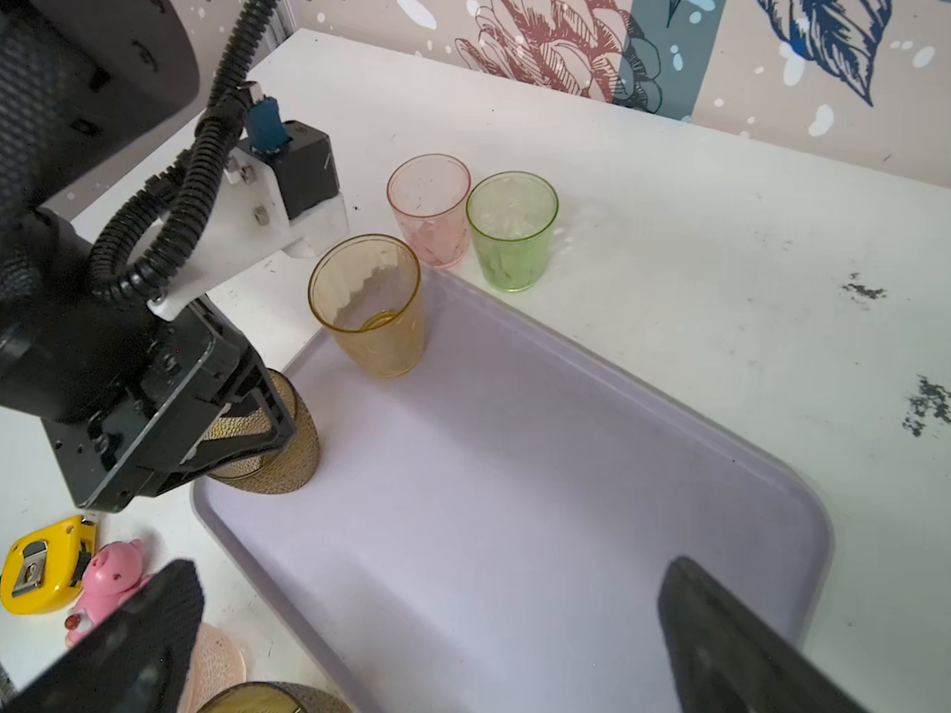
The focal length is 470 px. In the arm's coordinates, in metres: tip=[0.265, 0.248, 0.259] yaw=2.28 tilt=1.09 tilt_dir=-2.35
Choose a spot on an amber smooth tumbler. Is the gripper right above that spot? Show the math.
Amber smooth tumbler: pixel (375, 278)
Where the gripper would land: (490, 640)
Error right in the picture ≈ -0.075 m
Error up in the picture ≈ 0.238 m
Picture right, in the arm's axes = (cos(yaw), sin(yaw)) = (cos(2.28), sin(2.28)) = (-0.651, 0.759)
Picture up, in the arm's axes = (-sin(yaw), cos(yaw)) = (-0.759, -0.651)
Move = error right * picture right + error up * picture up = -0.075 * (-0.651, 0.759) + 0.238 * (-0.759, -0.651) = (-0.132, -0.212) m
New position = tip + move = (0.265, 0.248) + (-0.132, -0.212) = (0.133, 0.036) m
Distance to move = sqrt((-0.132)^2 + (-0.212)^2) = 0.250 m
Lined up (within 0.02 m)? 0.250 >= 0.02, so no
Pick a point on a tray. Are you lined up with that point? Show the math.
Tray: pixel (463, 561)
Where the gripper would land: (490, 640)
Error right in the picture ≈ -0.015 m
Error up in the picture ≈ 0.042 m
Picture right, in the arm's axes = (cos(yaw), sin(yaw)) = (cos(2.28), sin(2.28)) = (-0.651, 0.759)
Picture up, in the arm's axes = (-sin(yaw), cos(yaw)) = (-0.759, -0.651)
Move = error right * picture right + error up * picture up = -0.015 * (-0.651, 0.759) + 0.042 * (-0.759, -0.651) = (-0.022, -0.039) m
New position = tip + move = (0.265, 0.248) + (-0.022, -0.039) = (0.243, 0.209) m
Distance to move = sqrt((-0.022)^2 + (-0.039)^2) = 0.045 m
Lined up (within 0.02 m)? 0.045 >= 0.02, so no
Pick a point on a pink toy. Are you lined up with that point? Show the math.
Pink toy: pixel (110, 582)
Where the gripper would land: (490, 640)
Error right in the picture ≈ -0.254 m
Error up in the picture ≈ 0.033 m
Picture right, in the arm's axes = (cos(yaw), sin(yaw)) = (cos(2.28), sin(2.28)) = (-0.651, 0.759)
Picture up, in the arm's axes = (-sin(yaw), cos(yaw)) = (-0.759, -0.651)
Move = error right * picture right + error up * picture up = -0.254 * (-0.651, 0.759) + 0.033 * (-0.759, -0.651) = (0.140, -0.214) m
New position = tip + move = (0.265, 0.248) + (0.140, -0.214) = (0.405, 0.034) m
Distance to move = sqrt(0.140^2 + (-0.214)^2) = 0.256 m
Lined up (within 0.02 m)? 0.256 >= 0.02, so no
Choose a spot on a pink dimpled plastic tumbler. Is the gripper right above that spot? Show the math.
Pink dimpled plastic tumbler: pixel (430, 183)
Where the gripper would land: (490, 640)
Error right in the picture ≈ -0.026 m
Error up in the picture ≈ 0.334 m
Picture right, in the arm's axes = (cos(yaw), sin(yaw)) = (cos(2.28), sin(2.28)) = (-0.651, 0.759)
Picture up, in the arm's axes = (-sin(yaw), cos(yaw)) = (-0.759, -0.651)
Move = error right * picture right + error up * picture up = -0.026 * (-0.651, 0.759) + 0.334 * (-0.759, -0.651) = (-0.237, -0.237) m
New position = tip + move = (0.265, 0.248) + (-0.237, -0.237) = (0.028, 0.011) m
Distance to move = sqrt((-0.237)^2 + (-0.237)^2) = 0.335 m
Lined up (within 0.02 m)? 0.335 >= 0.02, so no
